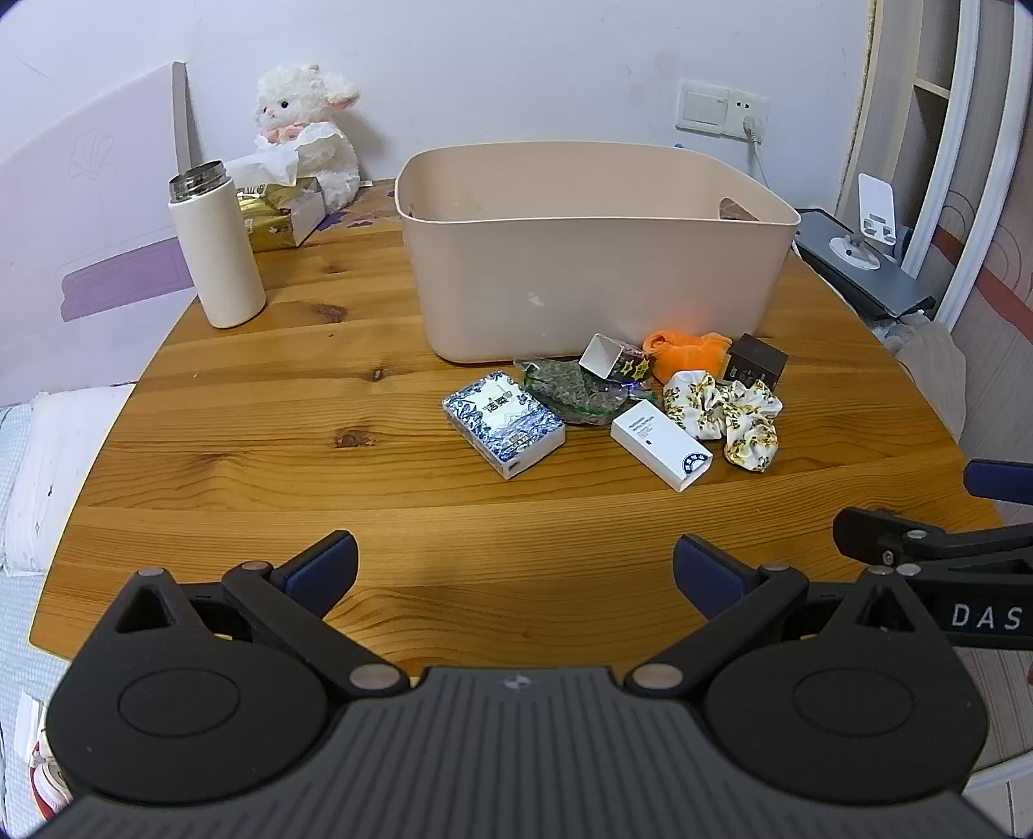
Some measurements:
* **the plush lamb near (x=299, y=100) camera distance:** 48.8 centimeters
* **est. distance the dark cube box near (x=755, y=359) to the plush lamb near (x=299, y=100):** 62.7 centimeters
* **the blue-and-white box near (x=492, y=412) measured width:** 6.6 centimeters
